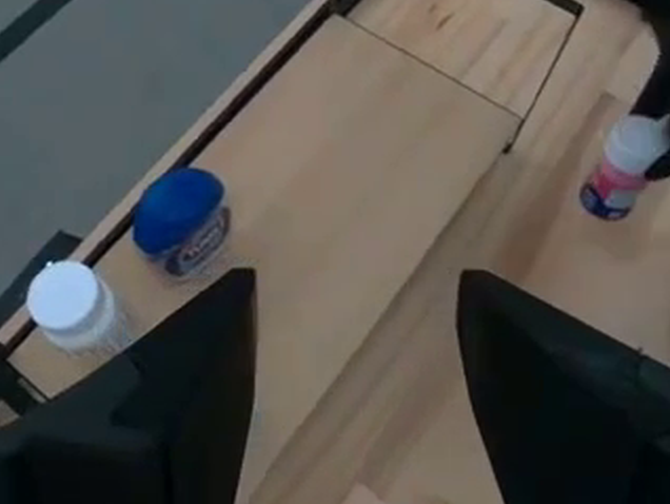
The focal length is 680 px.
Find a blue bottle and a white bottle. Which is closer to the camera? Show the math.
Blue bottle: pixel (180, 235), depth ≈ 44.8 cm
White bottle: pixel (81, 319), depth ≈ 40.5 cm
Compare the depths: 40.5 < 44.8
Answer: white bottle
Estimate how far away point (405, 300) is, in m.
0.552
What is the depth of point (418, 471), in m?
0.492
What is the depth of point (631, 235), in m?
0.577
